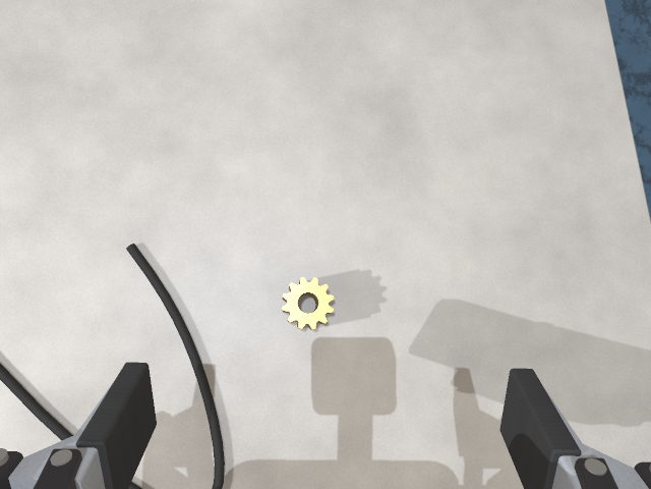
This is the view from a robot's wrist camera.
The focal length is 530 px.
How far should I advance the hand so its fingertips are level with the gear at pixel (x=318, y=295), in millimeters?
80 millimeters
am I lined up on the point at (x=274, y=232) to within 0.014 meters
no
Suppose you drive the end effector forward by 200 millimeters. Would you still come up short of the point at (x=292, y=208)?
no
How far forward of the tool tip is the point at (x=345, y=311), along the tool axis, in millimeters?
97 millimeters
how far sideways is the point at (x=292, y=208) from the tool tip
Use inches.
0.8 inches left
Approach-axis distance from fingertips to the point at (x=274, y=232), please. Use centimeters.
11.4 centimeters
